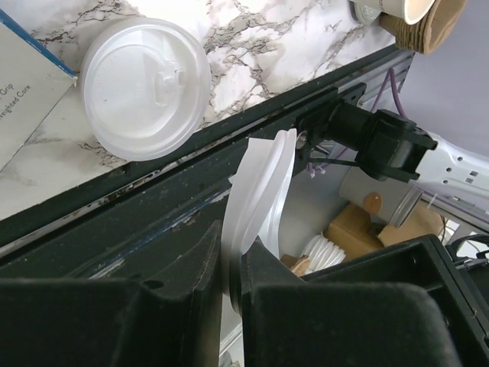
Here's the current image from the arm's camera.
Question: If you rotated this photo by 180 degrees, would the lid located at (145, 79) be the higher of the two, compared with the cup located at (413, 14)?
Answer: yes

Question: If someone viewed this photo upside down, would the lid located at (145, 79) look lower than the cup located at (413, 14) to them?
Answer: no

Question: To drag the cup located at (413, 14) away from the lid located at (145, 79), should I pull it rightward in the picture?
Answer: yes

Question: With respect to the cup located at (413, 14), does a leftward slide of the gripper in the camera image move it toward it or away from it?
Answer: away from it

